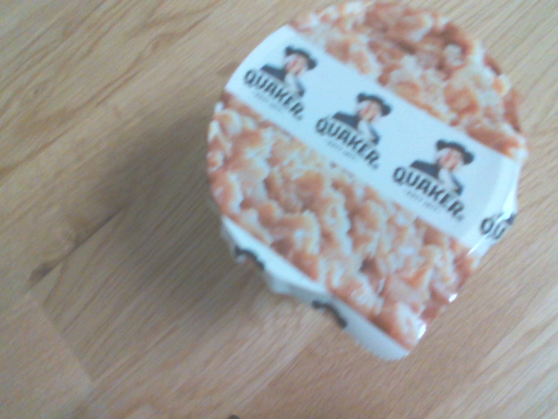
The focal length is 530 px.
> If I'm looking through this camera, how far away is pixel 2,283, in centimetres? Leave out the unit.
24.2
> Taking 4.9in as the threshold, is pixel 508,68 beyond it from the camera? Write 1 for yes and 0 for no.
1
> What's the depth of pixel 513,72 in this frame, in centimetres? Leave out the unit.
23.5
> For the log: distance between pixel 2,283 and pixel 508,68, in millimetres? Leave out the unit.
246
